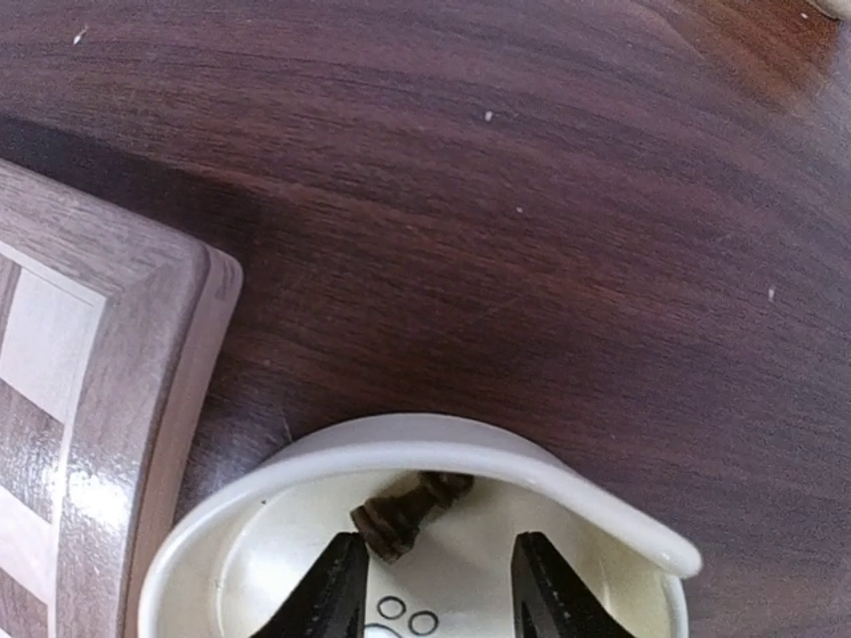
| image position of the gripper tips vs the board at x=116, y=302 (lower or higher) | lower |
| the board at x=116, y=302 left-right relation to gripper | left |
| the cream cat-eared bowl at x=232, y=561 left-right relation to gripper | left |
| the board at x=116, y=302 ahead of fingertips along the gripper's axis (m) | 0.016 |
